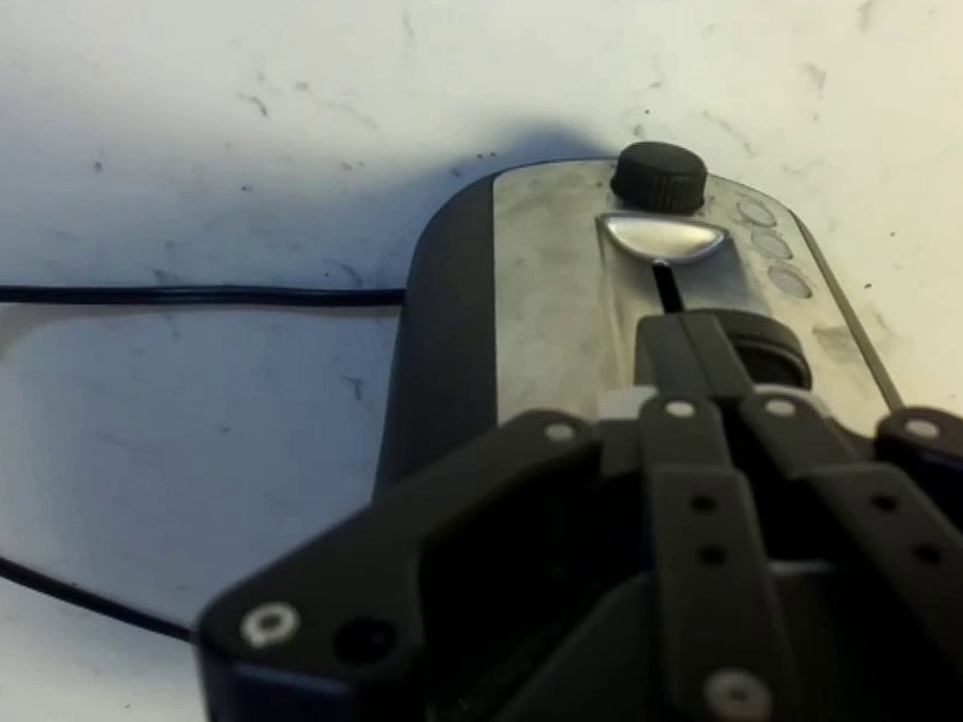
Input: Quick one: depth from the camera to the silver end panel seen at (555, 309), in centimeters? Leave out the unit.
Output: 20.9
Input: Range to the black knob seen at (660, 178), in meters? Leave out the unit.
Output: 0.250
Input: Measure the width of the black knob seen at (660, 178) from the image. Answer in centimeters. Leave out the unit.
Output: 2.7
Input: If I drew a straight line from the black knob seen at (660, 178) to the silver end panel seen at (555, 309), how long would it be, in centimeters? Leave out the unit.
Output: 6.4
